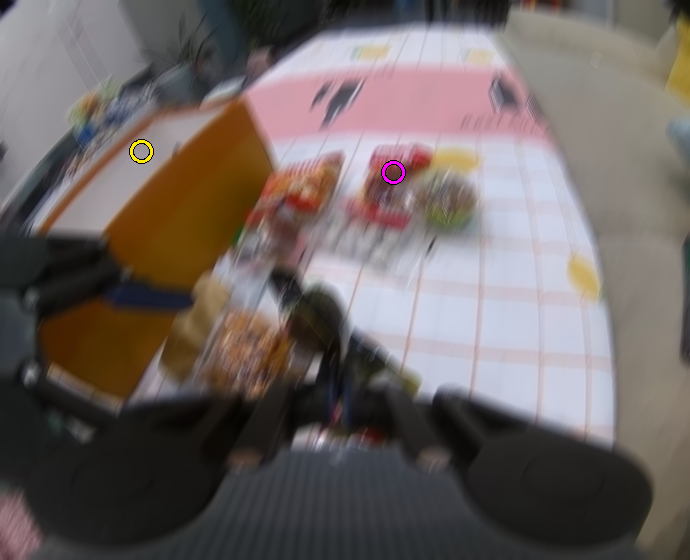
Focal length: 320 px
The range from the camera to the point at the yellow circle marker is 36.7 cm.
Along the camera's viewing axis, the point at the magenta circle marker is 30.3 cm out.
